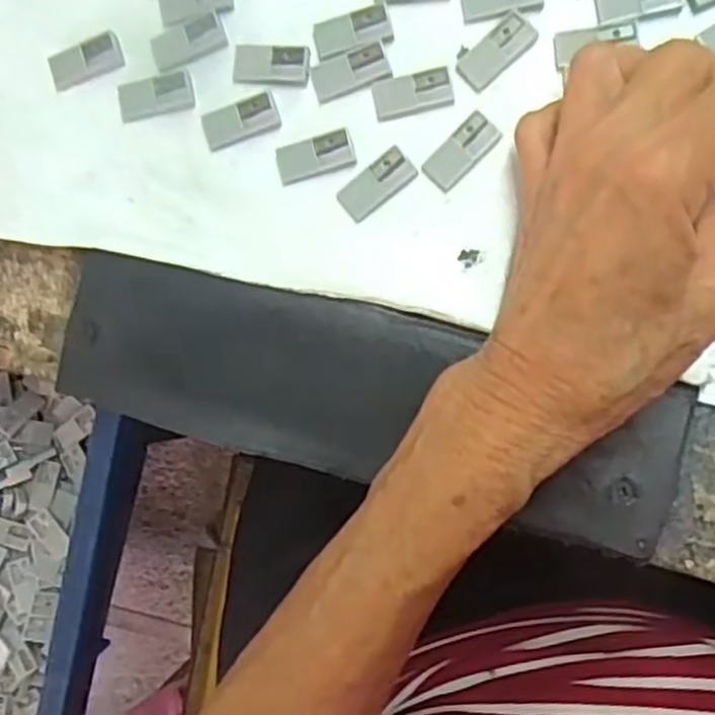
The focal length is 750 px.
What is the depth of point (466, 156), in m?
0.259
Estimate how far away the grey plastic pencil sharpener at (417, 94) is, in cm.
26.6
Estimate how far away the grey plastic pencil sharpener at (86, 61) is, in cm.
28.2
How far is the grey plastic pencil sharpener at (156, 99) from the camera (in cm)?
27.8
